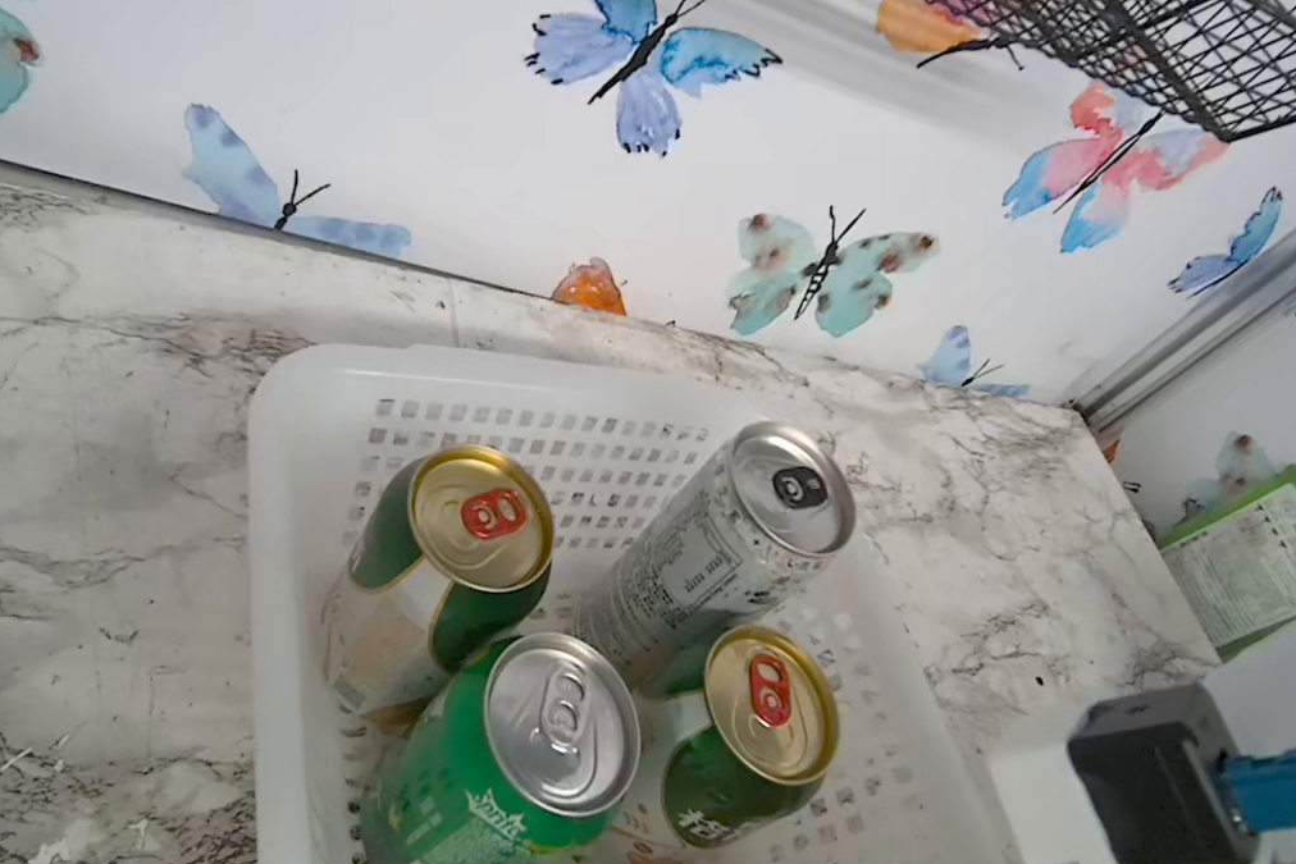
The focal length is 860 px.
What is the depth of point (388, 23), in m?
0.43
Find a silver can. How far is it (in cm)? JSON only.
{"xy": [753, 522], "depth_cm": 29.9}
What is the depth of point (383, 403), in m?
0.34
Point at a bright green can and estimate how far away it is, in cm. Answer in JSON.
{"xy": [505, 778], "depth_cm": 24.7}
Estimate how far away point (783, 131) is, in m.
0.51
